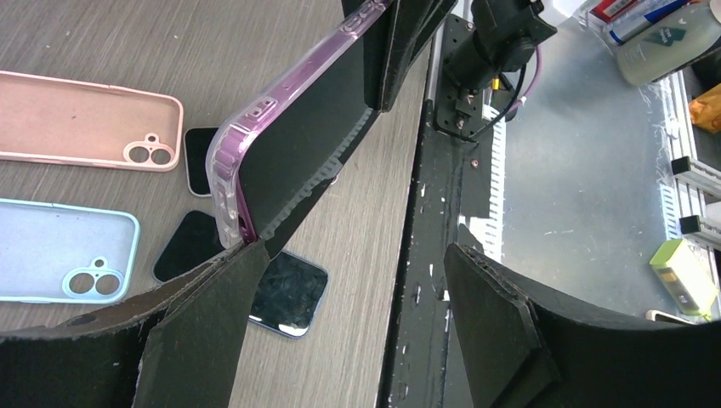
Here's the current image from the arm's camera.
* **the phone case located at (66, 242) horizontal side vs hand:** left
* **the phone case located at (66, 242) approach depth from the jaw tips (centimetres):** 8
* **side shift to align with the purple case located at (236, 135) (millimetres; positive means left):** 34
